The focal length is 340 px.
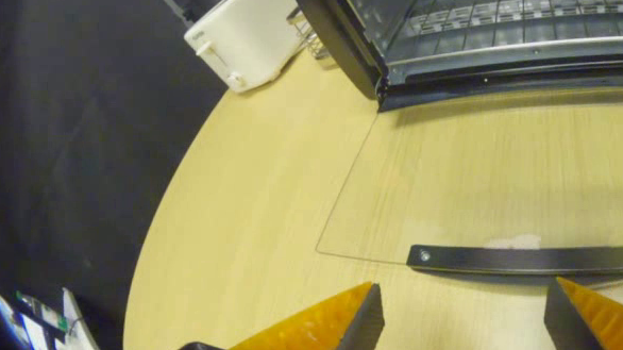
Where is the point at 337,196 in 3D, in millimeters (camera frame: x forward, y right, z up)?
(304, 23, -21)

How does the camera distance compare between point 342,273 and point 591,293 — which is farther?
point 342,273

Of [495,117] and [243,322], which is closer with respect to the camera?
[495,117]

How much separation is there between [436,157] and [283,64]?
0.37m

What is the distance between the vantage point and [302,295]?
0.27 meters

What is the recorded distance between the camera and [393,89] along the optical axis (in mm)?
287

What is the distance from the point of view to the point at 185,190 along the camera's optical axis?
0.51 metres

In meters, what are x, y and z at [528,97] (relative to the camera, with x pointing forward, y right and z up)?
(0.234, 0.175, 0.075)

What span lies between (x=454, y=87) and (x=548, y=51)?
0.09m

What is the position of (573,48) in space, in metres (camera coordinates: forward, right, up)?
(0.190, 0.193, 0.117)

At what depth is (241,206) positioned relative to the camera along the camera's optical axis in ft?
1.27

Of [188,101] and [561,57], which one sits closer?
[561,57]

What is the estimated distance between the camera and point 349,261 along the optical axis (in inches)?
10.13

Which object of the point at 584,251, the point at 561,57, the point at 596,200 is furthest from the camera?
the point at 561,57

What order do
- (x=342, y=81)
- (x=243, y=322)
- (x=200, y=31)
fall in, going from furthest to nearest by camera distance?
(x=200, y=31) > (x=342, y=81) > (x=243, y=322)

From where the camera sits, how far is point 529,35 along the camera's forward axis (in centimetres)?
22.5

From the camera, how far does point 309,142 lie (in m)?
0.38

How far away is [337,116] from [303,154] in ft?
0.20

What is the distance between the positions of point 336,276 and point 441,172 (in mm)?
124

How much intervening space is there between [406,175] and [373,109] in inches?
4.46

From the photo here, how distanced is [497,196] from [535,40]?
6.20 inches

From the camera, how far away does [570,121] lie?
0.651 ft

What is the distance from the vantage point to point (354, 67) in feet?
0.91
